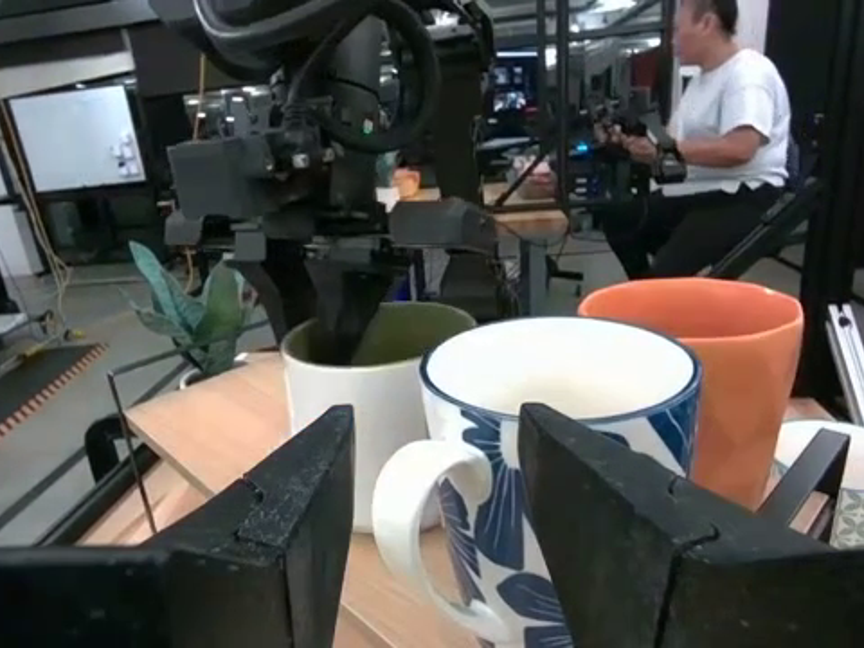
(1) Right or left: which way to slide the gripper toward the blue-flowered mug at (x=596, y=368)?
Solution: Right
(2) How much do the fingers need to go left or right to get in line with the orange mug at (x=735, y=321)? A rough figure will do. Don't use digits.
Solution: One hundred forty-eight millimetres right
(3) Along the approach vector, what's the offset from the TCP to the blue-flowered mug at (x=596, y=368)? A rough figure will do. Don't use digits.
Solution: Seventy-nine millimetres
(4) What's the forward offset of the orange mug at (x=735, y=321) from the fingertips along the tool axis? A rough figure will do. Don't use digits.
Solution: One hundred fifty millimetres
